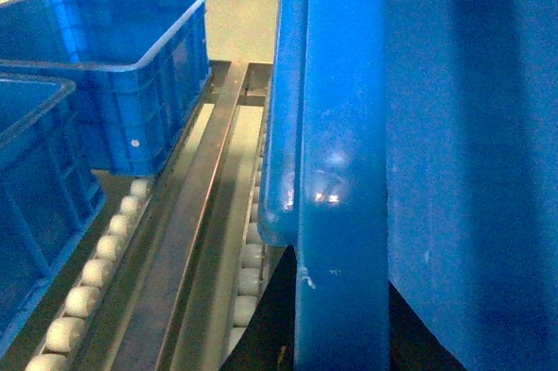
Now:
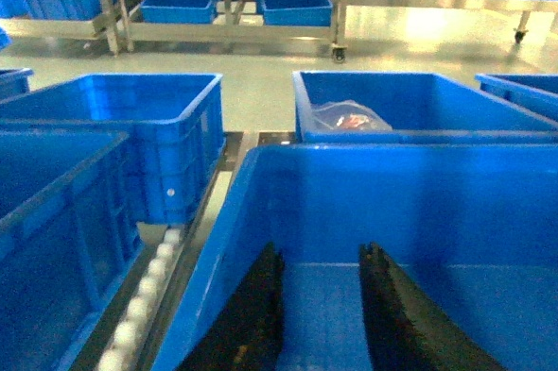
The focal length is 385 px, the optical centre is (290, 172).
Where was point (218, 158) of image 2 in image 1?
[201, 92]
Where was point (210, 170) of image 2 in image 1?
[189, 108]
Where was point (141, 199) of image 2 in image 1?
[104, 148]
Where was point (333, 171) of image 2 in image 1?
hidden
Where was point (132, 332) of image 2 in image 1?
[86, 299]
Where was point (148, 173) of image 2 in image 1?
[109, 122]
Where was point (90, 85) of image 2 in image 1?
[57, 0]
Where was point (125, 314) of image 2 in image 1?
[80, 278]
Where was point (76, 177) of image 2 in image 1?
[1, 149]
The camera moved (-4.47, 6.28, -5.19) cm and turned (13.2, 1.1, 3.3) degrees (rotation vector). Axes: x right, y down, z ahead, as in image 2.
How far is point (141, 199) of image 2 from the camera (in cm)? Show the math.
In image 1: (104, 148)
Lens distortion: small
With the camera's turn undone = (104, 148) rotated by (-13.2, -1.1, -3.3) degrees = (93, 249)
Disparity in y = 249 - 199 = 50 px
Pixels from centre = 249 - 172 = 77 px
Depth = (focal length · move down - pixels from centre · move ahead) / disparity = (385 · 6.28 - 77 · (-5.19)) / 50 = (2417.8 - (-399.63)) / 50 = 2817.43 / 50 = 56.3 cm
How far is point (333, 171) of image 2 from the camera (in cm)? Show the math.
In image 1: hidden, so can't triangulate
Depth by eye ≈ 43.9 cm
